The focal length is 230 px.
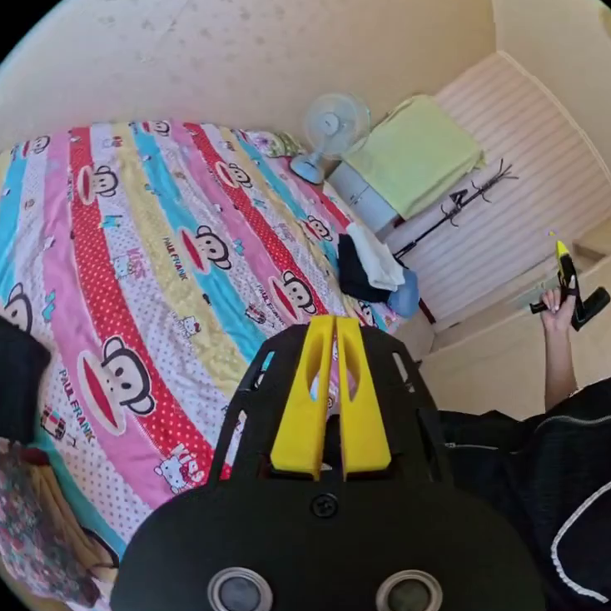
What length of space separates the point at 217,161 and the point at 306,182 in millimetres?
627

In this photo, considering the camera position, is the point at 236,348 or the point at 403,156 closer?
the point at 236,348

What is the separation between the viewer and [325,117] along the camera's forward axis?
3.830ft

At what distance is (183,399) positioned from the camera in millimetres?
506

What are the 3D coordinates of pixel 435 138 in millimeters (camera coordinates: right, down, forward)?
(1149, -1597, 1673)

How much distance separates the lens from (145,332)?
52.8cm

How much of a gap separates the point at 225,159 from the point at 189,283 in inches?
32.46

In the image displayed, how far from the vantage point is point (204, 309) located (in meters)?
0.65

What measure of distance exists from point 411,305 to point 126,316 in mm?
1288

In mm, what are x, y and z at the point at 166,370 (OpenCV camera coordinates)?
(-347, 153, 519)

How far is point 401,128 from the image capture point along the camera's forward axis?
1768mm

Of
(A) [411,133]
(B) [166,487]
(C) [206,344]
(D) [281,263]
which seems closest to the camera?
(B) [166,487]

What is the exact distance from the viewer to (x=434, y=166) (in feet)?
5.90

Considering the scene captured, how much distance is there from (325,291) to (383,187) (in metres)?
1.71

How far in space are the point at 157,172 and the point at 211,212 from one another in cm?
31.2

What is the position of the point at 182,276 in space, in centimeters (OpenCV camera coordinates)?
(-36.8, -8.9, 65.9)

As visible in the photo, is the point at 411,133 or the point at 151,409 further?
the point at 411,133

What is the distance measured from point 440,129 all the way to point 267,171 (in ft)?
5.65

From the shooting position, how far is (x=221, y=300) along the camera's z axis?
69.6cm

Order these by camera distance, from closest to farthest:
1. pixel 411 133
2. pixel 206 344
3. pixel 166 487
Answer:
pixel 166 487
pixel 206 344
pixel 411 133

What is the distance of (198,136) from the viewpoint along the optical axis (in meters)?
1.04

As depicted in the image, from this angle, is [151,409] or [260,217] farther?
[260,217]

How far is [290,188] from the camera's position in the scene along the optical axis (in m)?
1.32
